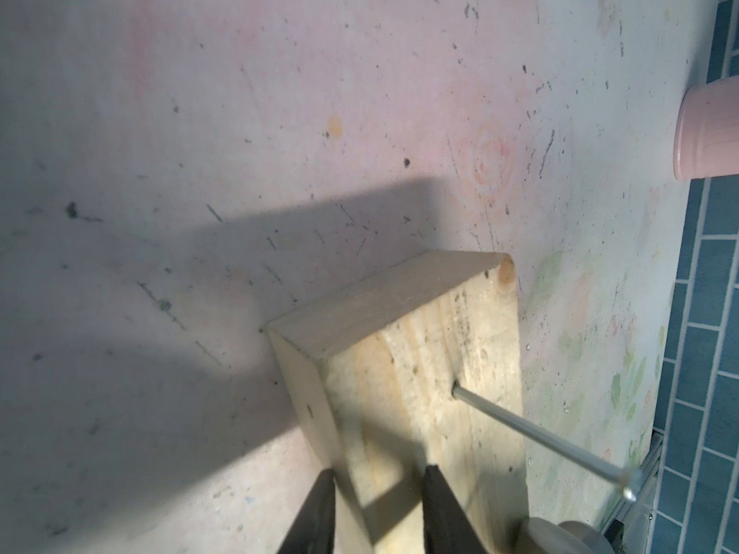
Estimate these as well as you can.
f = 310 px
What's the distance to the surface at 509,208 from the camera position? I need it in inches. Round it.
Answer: The surface at 509,208 sits about 7in away.
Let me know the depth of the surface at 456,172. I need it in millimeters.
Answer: 142mm.
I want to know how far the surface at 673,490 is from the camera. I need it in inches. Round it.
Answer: 20in from the camera.
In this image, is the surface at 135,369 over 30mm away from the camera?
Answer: Yes
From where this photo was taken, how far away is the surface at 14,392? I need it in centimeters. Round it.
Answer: I'd estimate 7cm.
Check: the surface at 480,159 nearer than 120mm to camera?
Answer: No
